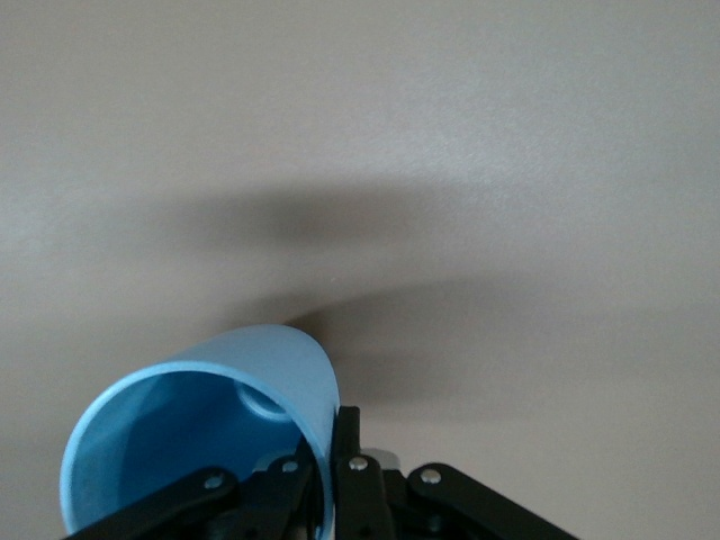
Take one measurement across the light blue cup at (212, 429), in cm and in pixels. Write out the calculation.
Real size ≈ 7.5 cm
Opposite edges: (76, 426), (331, 432)
Size in pixels = √((331 - 76)² + (432 - 426)²) = 255 px
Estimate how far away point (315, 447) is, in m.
0.125
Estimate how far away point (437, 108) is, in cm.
21.2
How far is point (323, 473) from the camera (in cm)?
12.4
